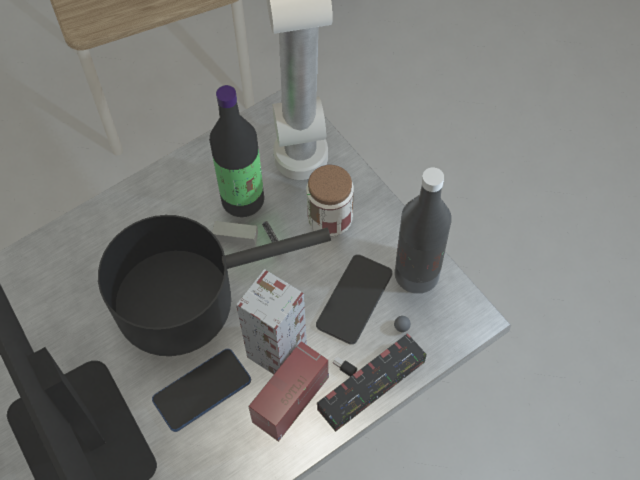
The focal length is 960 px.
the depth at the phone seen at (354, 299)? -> 1.59 m
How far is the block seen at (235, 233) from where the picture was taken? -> 1.63 m
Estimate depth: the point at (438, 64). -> 2.73 m
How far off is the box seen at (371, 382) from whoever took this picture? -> 1.49 m
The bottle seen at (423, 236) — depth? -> 1.43 m
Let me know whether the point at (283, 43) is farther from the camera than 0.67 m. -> yes
